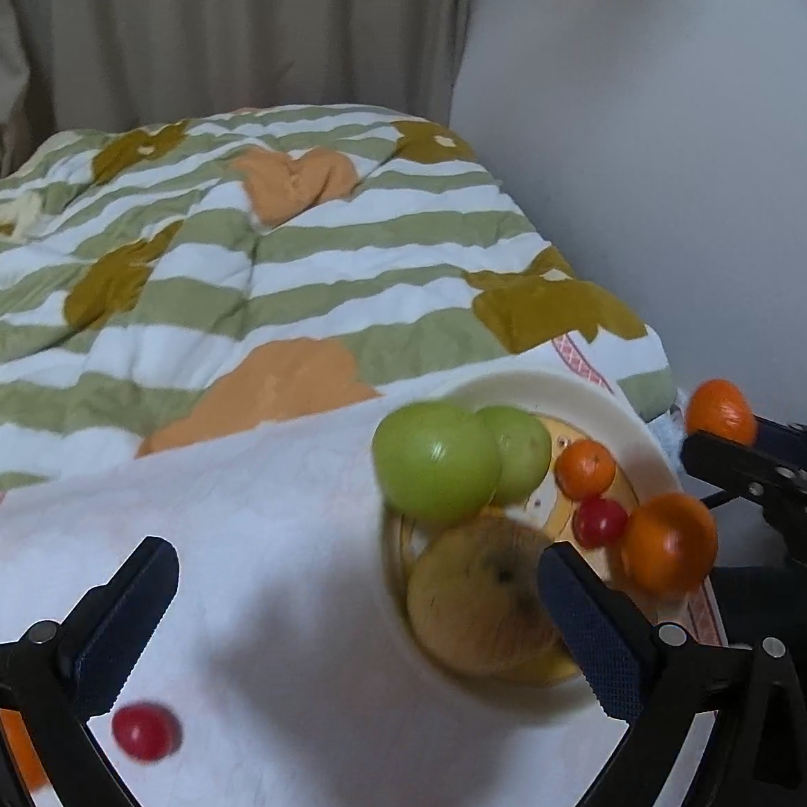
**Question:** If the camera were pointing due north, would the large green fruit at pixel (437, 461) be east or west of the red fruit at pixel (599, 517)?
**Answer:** West.

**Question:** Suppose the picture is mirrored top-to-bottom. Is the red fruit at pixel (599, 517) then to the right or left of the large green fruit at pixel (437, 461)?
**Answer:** Right.

